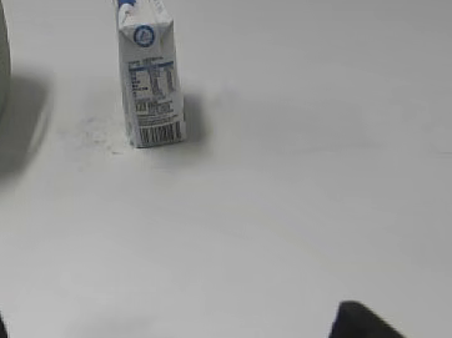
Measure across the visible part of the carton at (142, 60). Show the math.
True size ≈ 3.9 cm
Edge pixels: (119, 63), (176, 57)
Size in the image = √((176 − 119)² + (63 − 57)²) = 57 px
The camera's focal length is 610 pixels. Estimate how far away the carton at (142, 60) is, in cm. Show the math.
Distance = focal length × true size ÷ size in the image = 610 × 3.9 ÷ 57 = 41.7 cm
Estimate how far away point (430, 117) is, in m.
0.469
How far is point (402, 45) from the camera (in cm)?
53.0
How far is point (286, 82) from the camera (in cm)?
50.9
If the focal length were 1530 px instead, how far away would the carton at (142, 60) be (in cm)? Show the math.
Distance = focal length × true size ÷ size in the image = 1530 × 3.9 ÷ 57 = 104.7 cm
